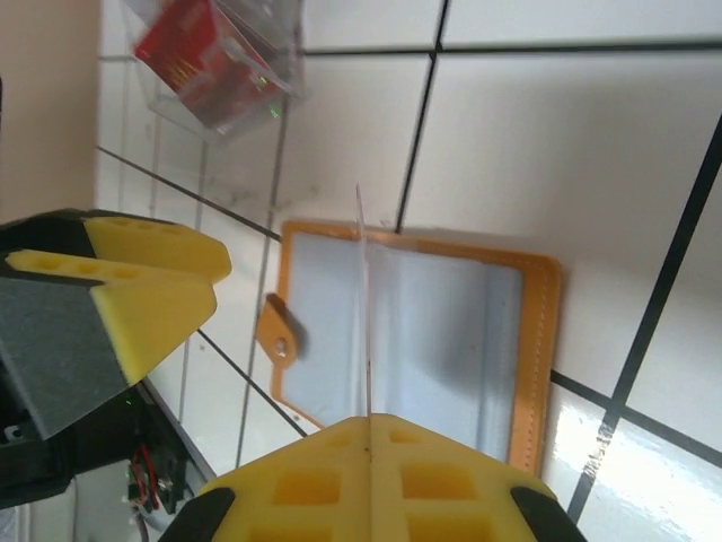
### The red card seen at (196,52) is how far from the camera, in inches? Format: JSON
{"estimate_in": 9.2}

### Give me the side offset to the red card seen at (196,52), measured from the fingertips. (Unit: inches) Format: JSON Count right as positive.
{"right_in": -3.5}

